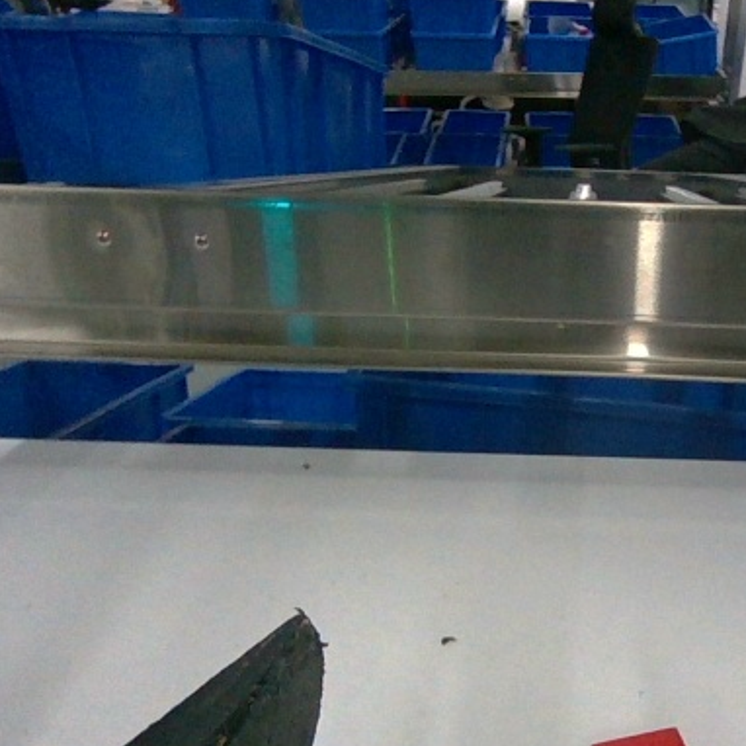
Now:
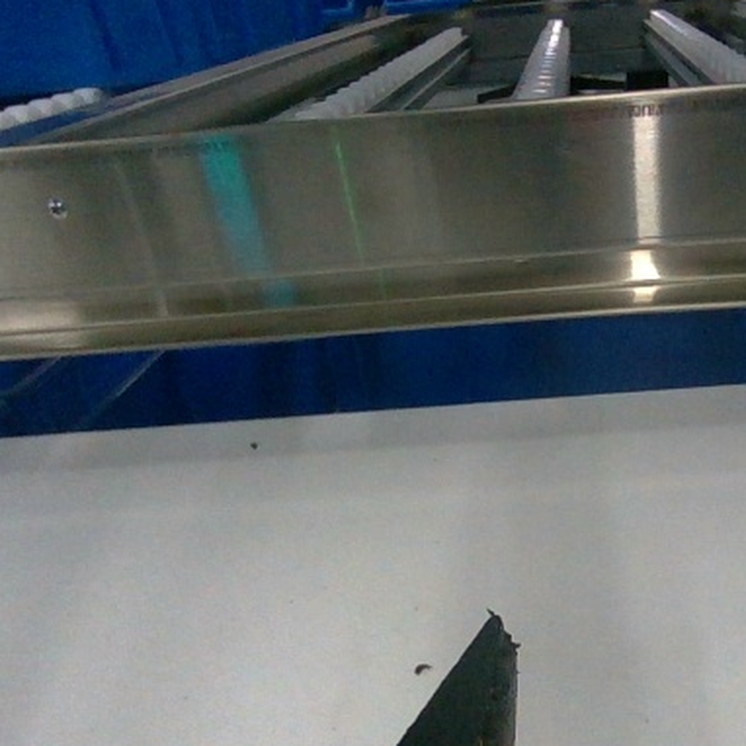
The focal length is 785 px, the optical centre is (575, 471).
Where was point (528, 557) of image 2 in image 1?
[542, 567]
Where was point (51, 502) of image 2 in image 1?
[123, 492]
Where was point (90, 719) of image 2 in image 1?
[149, 653]
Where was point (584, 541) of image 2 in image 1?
[591, 560]
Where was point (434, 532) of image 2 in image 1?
[461, 542]
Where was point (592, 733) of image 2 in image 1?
[590, 697]
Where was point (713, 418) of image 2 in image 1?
[707, 482]
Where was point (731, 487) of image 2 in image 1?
[719, 532]
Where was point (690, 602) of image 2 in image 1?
[679, 610]
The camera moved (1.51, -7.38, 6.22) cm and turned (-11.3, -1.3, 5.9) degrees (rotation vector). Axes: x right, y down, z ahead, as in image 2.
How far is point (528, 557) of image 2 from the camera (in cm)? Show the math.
In image 1: (542, 567)
Lens distortion: small
Without the rotation = (542, 567) rotated by (11.3, 1.3, -5.9) degrees = (562, 414)
Shift in y = 414 - 557 = -143 px
Pixels from centre = 414 - 471 = -57 px
Depth = (focal length * move down - pixels from centre * move ahead) / shift = (785 * (-7.38) - (-57) * 6.22) / (-143) = (-5793.3 - (-354.54)) / (-143) = -5438.76 / (-143) = 38.0 cm
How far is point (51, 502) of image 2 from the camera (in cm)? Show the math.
In image 1: (123, 492)
Lens distortion: small
Without the rotation = (123, 492) rotated by (11.3, 1.3, -5.9) degrees = (139, 383)
Shift in y = 383 - 502 = -119 px
Pixels from centre = 383 - 471 = -88 px
Depth = (focal length * move down - pixels from centre * move ahead) / shift = (785 * (-7.38) - (-88) * 6.22) / (-119) = (-5793.3 - (-547.36)) / (-119) = -5245.94 / (-119) = 44.1 cm
